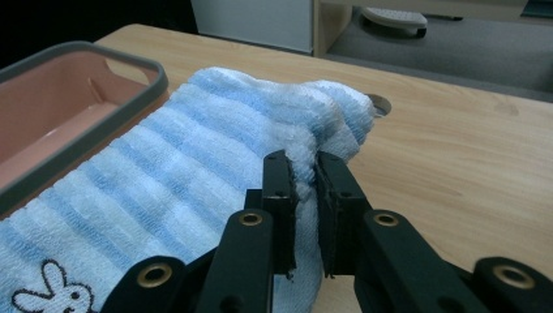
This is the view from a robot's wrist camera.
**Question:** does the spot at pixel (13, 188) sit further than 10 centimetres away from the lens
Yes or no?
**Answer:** yes

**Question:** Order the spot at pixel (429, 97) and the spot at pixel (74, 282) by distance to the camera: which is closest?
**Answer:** the spot at pixel (74, 282)

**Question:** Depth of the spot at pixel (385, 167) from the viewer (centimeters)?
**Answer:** roughly 28.8 centimetres

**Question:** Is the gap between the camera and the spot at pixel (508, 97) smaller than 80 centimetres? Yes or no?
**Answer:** yes

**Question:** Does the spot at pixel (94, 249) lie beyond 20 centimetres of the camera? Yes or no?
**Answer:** no

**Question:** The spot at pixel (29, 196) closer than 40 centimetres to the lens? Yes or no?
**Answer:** yes

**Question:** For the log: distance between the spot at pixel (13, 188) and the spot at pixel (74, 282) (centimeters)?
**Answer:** roughly 16.3 centimetres

